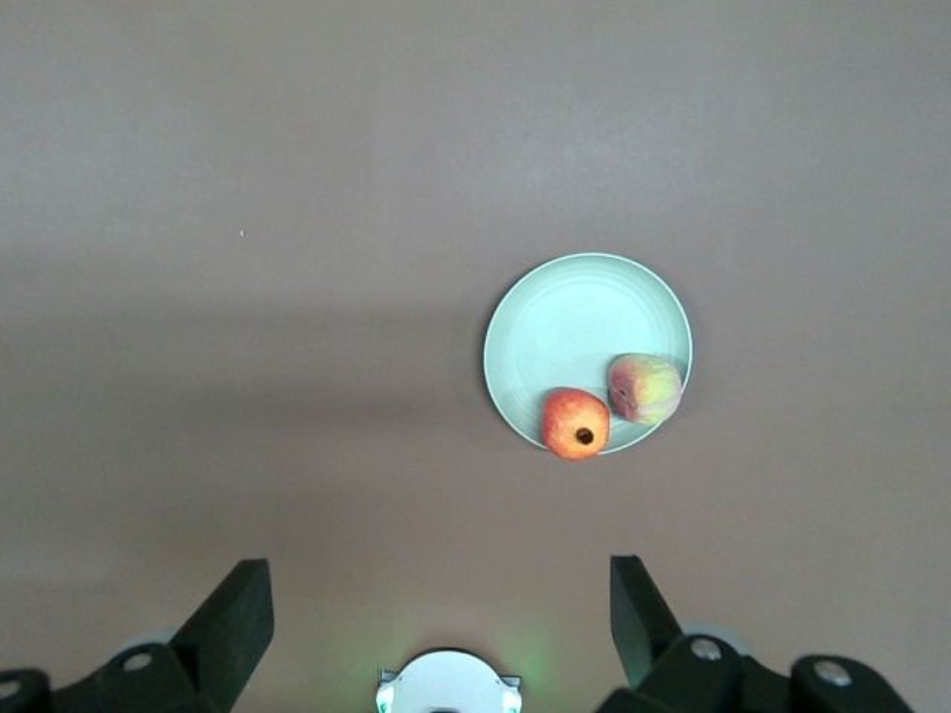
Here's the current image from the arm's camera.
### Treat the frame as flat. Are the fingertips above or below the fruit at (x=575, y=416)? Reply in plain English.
In the frame, the fingertips are below the fruit at (x=575, y=416).

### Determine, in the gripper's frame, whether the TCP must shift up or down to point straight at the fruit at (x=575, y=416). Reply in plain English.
In the gripper frame, pointing straight at the fruit at (x=575, y=416) requires the gripper to move down.

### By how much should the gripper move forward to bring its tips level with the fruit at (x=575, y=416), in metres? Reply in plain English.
The approach-axis offset between the TCP and the fruit at (x=575, y=416) is 0.42 m.

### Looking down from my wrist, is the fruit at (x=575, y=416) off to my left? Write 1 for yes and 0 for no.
0

